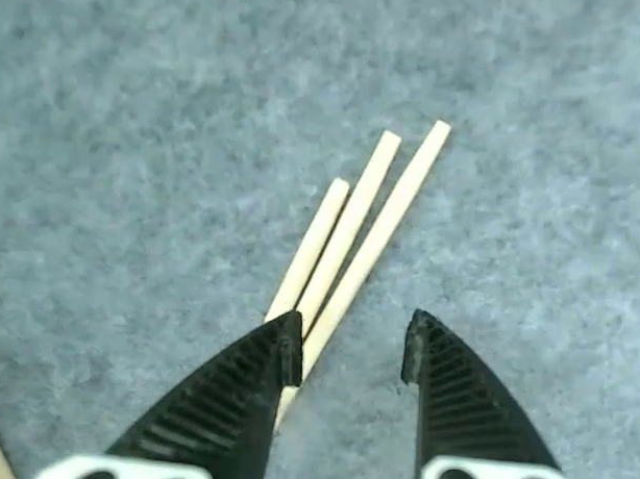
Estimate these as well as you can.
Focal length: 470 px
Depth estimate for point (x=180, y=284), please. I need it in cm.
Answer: 13.4 cm
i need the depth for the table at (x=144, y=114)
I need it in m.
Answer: 0.116 m
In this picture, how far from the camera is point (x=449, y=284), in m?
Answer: 0.130 m
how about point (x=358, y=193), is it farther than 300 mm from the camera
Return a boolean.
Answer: False
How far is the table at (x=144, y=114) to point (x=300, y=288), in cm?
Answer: 6.0 cm
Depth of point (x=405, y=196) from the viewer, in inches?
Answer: 4.7 in
